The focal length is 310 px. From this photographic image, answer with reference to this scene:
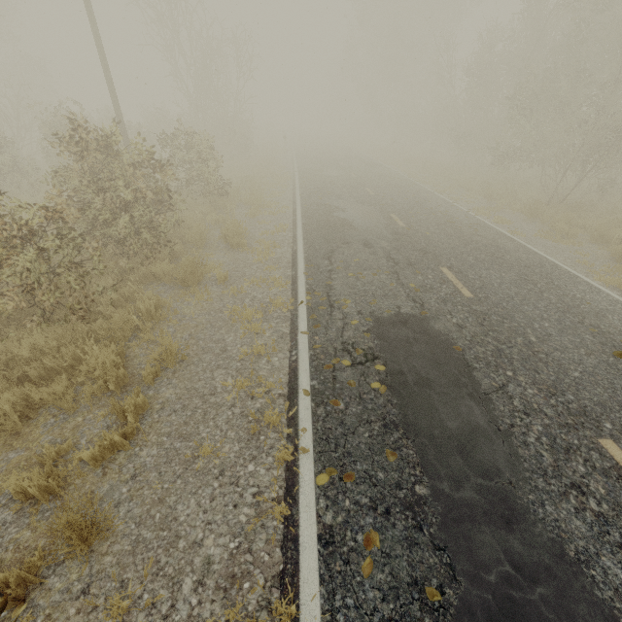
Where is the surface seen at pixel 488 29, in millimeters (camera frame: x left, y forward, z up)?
(-11772, 20641, 18673)

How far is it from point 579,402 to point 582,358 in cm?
122

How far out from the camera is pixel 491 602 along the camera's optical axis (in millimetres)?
2541

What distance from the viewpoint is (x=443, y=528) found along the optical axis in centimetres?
300

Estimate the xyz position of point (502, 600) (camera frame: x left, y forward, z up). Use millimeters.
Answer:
(-1573, 2549, -2370)

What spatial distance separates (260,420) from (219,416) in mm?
596

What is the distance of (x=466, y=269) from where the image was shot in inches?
313

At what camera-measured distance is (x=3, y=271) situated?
5.06 metres

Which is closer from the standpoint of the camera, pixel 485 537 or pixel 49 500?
pixel 485 537

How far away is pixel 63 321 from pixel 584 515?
8.11m

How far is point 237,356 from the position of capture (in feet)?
17.7

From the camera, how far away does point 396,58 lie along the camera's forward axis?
109ft

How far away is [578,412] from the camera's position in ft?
13.6

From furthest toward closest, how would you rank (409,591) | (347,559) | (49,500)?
(49,500), (347,559), (409,591)

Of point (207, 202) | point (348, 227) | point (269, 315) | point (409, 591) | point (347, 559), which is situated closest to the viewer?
point (409, 591)

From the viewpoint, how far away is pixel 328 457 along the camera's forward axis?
365 cm

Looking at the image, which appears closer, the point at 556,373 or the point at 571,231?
the point at 556,373

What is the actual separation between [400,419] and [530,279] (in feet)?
19.5

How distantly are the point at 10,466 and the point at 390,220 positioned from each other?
37.5 feet

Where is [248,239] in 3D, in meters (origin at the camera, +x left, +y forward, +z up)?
(2.07, 10.27, 2.36)

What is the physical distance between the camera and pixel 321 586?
2.65m

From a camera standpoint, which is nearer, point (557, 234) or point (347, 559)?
point (347, 559)
